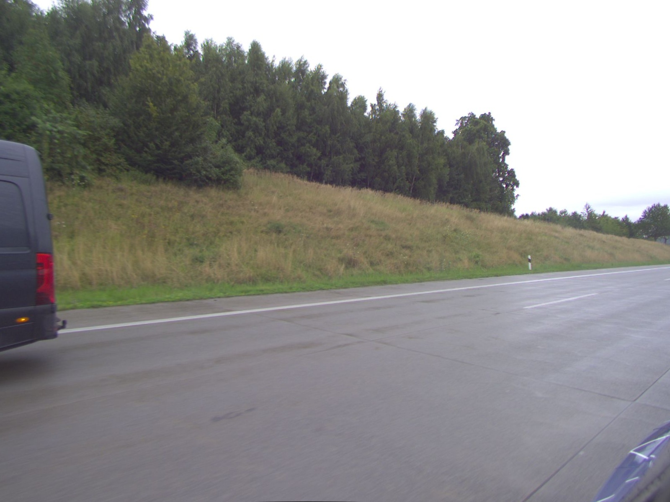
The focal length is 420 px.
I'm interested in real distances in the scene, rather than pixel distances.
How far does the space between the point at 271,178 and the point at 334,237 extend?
9.92 m

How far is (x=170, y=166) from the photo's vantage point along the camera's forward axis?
2345cm

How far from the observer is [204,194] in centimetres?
2416

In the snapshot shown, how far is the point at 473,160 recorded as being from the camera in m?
63.7

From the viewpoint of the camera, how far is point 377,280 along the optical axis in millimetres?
17877

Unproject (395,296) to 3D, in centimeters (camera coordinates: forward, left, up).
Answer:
(1297, -186, -137)

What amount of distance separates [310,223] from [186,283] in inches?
437

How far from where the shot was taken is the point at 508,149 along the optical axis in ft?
246

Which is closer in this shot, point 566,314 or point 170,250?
point 566,314

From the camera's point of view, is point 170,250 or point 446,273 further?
point 446,273

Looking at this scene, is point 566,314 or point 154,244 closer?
point 566,314

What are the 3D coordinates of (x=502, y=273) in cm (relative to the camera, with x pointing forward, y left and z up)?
(2496, -972, -126)

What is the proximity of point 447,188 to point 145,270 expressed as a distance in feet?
181

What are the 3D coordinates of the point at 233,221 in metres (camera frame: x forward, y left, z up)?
(21.65, 5.36, 1.51)

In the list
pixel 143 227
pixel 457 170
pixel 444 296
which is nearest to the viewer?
pixel 444 296

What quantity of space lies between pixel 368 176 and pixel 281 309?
140 ft

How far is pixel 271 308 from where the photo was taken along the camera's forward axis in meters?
10.1

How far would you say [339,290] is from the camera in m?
14.7

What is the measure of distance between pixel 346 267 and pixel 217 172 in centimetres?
1018

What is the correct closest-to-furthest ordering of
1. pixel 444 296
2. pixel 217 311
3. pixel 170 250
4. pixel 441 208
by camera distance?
1. pixel 217 311
2. pixel 444 296
3. pixel 170 250
4. pixel 441 208

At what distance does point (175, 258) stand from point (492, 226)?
120 feet

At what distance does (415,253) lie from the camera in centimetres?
2678

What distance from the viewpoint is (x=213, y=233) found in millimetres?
19572
